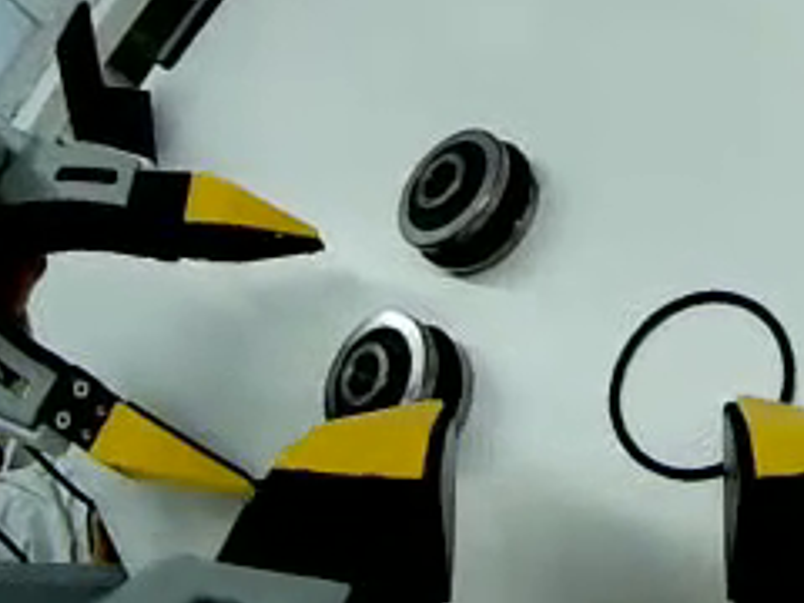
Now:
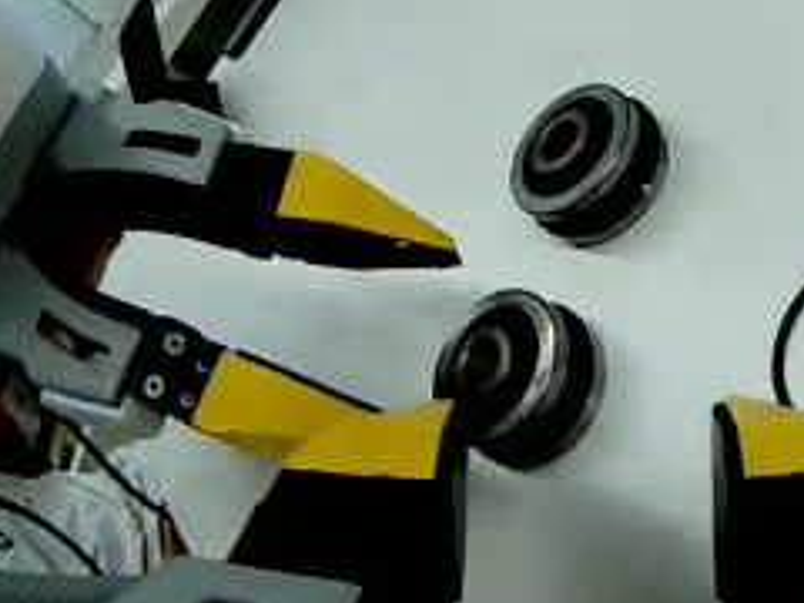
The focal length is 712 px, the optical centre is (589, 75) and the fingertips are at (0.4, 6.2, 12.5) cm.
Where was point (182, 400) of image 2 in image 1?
[84, 434]
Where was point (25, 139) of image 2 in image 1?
out of view
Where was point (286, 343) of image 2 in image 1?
[174, 380]
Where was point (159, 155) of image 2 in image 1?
[83, 185]
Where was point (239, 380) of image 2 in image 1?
[128, 425]
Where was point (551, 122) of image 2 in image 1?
[434, 162]
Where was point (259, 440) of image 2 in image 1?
[141, 474]
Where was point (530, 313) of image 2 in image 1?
[406, 333]
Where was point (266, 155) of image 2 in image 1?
[174, 178]
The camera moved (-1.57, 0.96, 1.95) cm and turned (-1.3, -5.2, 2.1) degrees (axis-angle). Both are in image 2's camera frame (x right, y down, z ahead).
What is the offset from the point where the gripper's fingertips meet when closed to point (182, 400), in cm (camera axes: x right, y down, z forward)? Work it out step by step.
Same point in image 1: (84, 434)
Lens distortion: too large to triangulate
Depth ≈ 13.2 cm
Right of the camera ≈ -9.3 cm
Down from the camera ≈ 7.5 cm
Offset = (right, down, depth) - fingertips = (-9.3, 7.5, 13.2) - (0.4, 6.2, 12.5) = (-9.7, 1.3, 0.7) cm
Would closing now pinch that exact spot? no
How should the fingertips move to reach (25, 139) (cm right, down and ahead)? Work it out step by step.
Same point in image 1: out of view, so can't triangulate
Depth ≈ 14.7 cm
Right of the camera ≈ -15.2 cm
Down from the camera ≈ 1.7 cm
Offset = (right, down, depth) - fingertips = (-15.2, 1.7, 14.7) - (0.4, 6.2, 12.5) = (-15.6, -4.5, 2.2) cm
Would closing now pinch that exact spot? no
